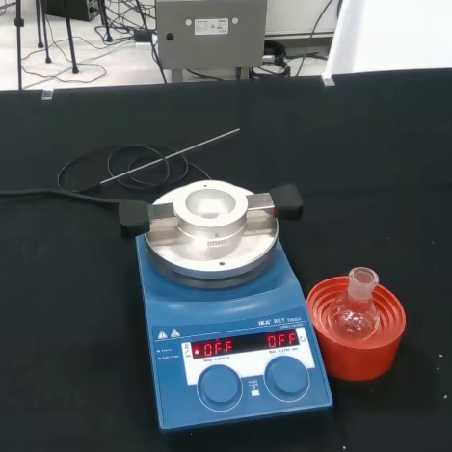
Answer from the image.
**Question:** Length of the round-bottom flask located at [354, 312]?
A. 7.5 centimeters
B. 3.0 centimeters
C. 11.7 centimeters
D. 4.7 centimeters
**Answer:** A.

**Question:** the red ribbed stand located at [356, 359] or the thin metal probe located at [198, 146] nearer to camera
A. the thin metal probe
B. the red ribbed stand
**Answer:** B.

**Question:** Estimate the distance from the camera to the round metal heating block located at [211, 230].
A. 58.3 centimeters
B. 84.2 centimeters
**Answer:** A.

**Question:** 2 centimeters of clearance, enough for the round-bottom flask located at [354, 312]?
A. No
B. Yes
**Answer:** A.

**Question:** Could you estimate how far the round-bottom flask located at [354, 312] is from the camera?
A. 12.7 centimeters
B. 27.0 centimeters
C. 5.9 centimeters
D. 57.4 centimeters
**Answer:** D.

